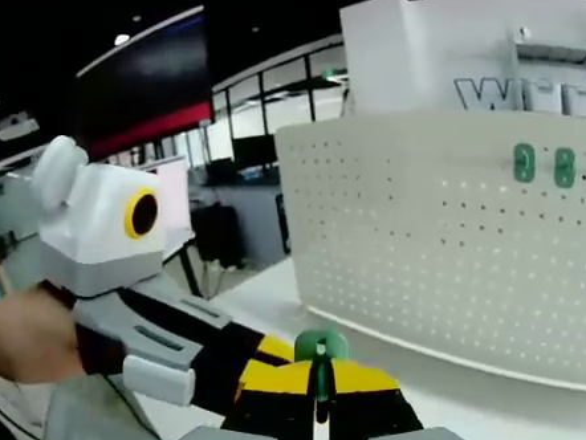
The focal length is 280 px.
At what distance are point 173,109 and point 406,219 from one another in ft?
2.066

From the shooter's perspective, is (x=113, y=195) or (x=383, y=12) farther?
(x=383, y=12)

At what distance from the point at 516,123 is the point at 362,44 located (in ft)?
9.189

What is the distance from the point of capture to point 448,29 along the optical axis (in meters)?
1.955

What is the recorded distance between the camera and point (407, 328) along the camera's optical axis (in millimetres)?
409

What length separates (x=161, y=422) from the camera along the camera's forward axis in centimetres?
31.4

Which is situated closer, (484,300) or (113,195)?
(113,195)

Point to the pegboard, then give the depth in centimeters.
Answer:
(488, 272), 29.1 centimeters

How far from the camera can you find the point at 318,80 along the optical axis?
3691 mm

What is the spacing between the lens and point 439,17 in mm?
1962

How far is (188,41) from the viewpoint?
59.2cm

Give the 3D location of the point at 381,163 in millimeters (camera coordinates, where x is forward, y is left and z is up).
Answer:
(366, -119, 78)

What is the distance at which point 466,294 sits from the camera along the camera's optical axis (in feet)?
1.055

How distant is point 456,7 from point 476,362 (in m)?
3.016

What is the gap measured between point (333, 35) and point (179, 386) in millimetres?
4059

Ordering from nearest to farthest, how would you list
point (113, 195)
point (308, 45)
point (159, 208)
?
1. point (113, 195)
2. point (159, 208)
3. point (308, 45)

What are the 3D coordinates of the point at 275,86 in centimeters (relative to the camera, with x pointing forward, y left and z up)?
(426.8, 33.2, 219.3)

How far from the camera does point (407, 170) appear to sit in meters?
0.341
